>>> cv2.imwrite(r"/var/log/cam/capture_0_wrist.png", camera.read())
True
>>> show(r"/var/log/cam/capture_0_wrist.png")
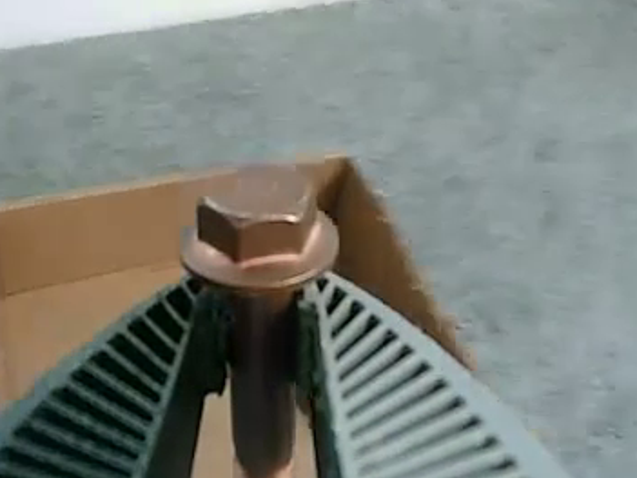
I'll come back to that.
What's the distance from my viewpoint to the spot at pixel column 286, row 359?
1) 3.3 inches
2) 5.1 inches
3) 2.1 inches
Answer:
2)
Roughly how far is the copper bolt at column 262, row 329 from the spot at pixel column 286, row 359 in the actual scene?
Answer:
0.3 inches.
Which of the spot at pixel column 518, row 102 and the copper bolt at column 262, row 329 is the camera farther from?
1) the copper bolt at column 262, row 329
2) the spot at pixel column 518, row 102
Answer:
2)
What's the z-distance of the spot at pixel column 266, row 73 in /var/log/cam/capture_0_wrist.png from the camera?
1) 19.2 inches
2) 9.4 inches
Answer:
1)
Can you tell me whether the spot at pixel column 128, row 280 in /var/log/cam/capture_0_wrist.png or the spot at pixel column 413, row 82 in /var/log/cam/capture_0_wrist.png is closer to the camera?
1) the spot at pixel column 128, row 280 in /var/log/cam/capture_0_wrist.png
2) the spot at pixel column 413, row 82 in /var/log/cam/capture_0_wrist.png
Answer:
1)
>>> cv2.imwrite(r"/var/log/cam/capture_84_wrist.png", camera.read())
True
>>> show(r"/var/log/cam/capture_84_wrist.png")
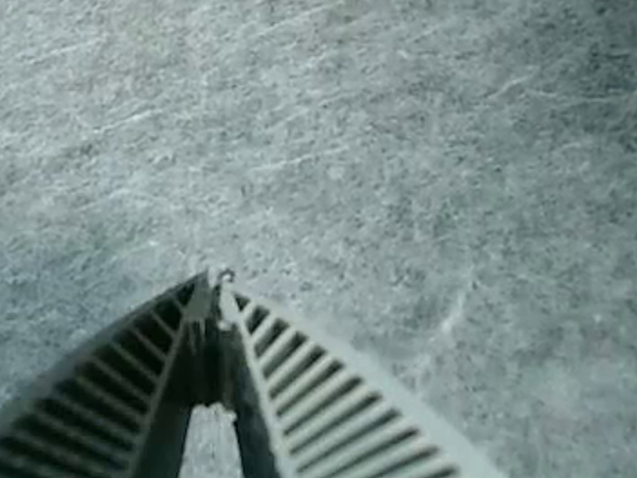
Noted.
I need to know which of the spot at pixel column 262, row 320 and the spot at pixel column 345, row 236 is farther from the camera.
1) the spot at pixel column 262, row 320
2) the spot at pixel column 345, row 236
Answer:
2)
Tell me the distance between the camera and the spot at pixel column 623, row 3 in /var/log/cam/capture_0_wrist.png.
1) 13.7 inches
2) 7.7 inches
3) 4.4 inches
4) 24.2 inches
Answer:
4)
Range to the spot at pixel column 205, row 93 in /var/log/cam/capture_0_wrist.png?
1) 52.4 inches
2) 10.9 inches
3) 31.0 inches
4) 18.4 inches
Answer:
4)
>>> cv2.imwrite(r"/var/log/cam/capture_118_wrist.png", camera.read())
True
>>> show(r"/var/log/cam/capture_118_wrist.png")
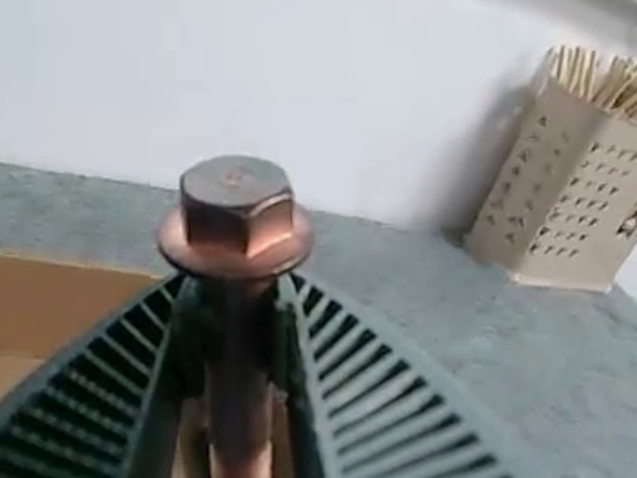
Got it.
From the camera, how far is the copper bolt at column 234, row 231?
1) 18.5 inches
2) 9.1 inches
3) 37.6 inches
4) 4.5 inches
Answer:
4)
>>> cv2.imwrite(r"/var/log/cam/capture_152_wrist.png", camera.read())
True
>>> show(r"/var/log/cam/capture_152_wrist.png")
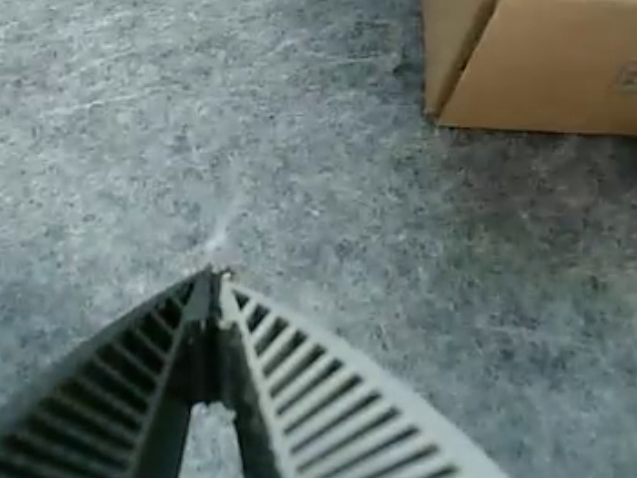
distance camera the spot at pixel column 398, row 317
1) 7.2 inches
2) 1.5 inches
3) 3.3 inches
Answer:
1)
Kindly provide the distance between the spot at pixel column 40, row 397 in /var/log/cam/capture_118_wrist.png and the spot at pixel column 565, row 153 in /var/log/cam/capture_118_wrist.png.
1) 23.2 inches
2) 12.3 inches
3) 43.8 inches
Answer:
1)
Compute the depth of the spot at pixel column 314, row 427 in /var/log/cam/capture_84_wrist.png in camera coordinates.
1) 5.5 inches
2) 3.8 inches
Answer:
2)
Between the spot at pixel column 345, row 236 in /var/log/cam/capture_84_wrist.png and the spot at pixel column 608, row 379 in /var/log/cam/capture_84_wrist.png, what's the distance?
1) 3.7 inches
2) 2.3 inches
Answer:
2)
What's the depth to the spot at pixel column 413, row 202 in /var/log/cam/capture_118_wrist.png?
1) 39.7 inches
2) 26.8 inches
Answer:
2)
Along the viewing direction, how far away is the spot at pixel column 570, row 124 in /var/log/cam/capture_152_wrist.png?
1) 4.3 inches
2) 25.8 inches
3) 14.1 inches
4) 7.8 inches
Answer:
4)
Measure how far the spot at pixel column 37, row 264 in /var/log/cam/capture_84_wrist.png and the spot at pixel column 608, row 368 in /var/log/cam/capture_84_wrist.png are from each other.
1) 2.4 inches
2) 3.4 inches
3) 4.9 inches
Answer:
3)
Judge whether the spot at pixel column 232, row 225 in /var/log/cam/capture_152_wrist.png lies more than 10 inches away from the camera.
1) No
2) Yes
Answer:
1)
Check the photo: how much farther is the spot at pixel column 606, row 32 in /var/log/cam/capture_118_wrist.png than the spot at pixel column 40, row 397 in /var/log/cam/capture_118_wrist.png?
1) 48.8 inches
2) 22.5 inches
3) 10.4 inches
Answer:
2)
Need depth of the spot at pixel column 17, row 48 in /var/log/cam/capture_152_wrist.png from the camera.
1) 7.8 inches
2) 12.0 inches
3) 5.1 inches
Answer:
1)
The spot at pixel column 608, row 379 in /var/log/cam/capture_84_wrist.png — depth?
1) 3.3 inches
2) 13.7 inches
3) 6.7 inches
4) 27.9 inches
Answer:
3)
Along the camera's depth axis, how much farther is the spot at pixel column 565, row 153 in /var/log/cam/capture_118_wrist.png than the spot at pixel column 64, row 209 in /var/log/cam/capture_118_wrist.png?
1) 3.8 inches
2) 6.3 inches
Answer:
2)
